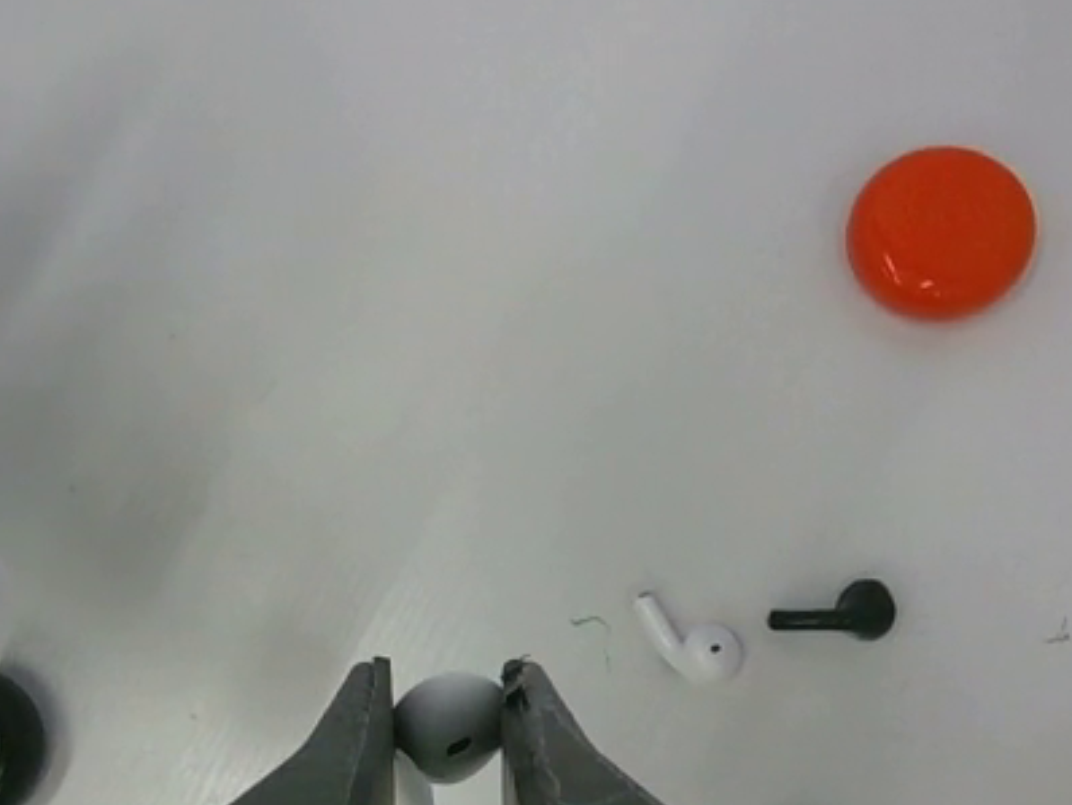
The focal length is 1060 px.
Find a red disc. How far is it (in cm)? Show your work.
Pixel: (941, 224)
Endpoints: (875, 298), (1006, 167)
Span in pixels = sqrt((1006 - 875)**2 + (298 - 167)**2) = 185 px
Actual span ~ 4.8 cm
Depth = focal length * actual span / span in pixels = 1060 * 4.8 / 185 = 27.5 cm
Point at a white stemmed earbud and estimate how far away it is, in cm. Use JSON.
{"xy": [451, 714], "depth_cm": 13.9}
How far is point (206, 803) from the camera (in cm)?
30.5
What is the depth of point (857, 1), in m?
0.318
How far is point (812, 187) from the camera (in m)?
0.309
